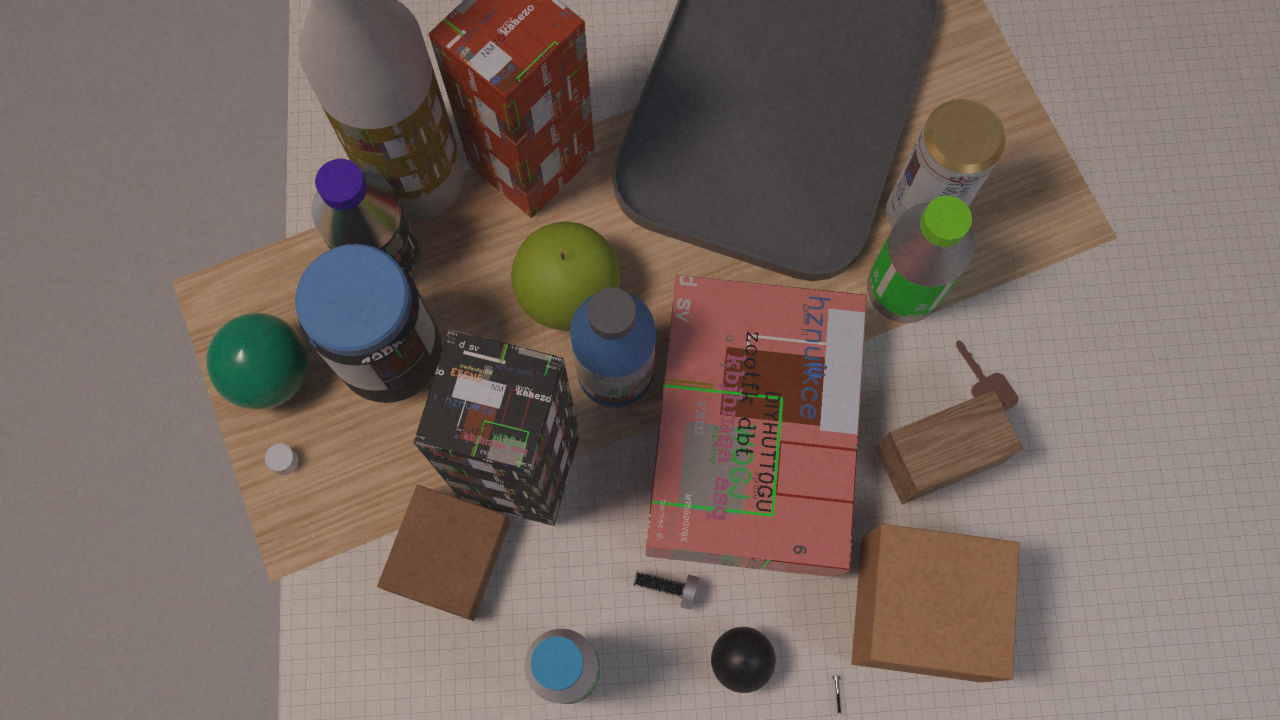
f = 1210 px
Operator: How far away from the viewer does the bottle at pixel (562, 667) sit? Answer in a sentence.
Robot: Along the camera's viewing axis, the bottle at pixel (562, 667) is 69.8 centimeters out.
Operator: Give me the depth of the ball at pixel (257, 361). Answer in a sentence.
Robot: The ball at pixel (257, 361) lies at roughly 81.3 centimeters from the camera.
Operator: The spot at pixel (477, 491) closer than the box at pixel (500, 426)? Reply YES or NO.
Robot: NO
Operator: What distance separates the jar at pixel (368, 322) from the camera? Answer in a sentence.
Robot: From where the picture was taken, the jar at pixel (368, 322) is about 75.6 centimeters away.
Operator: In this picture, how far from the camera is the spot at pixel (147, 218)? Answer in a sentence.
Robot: Looking through the camera, the spot at pixel (147, 218) is about 190.2 centimeters away.
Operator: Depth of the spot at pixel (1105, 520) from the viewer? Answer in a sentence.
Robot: The spot at pixel (1105, 520) sits 85.0 centimeters from the camera.
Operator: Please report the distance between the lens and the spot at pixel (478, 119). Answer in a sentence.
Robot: From where the picture was taken, the spot at pixel (478, 119) is about 80.9 centimeters away.
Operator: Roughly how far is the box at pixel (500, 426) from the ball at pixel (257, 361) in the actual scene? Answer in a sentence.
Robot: Taking depth into account, the box at pixel (500, 426) and the ball at pixel (257, 361) are 23.6 centimeters apart.
